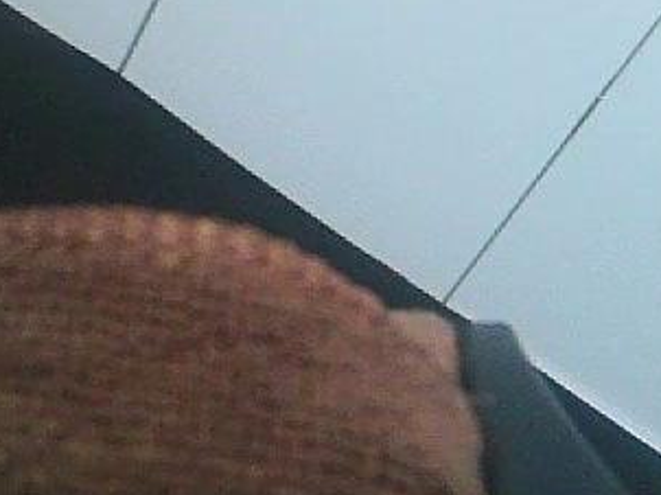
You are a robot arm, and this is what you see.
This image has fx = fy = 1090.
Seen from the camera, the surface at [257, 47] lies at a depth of 107.9 cm.
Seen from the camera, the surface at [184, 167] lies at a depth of 102.9 cm.
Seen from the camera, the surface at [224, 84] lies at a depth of 111.3 cm.
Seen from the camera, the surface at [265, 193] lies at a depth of 107.0 cm.
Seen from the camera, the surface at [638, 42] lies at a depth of 95.0 cm.
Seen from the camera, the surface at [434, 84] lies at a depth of 103.4 cm.
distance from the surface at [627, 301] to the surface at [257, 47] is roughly 44.5 cm
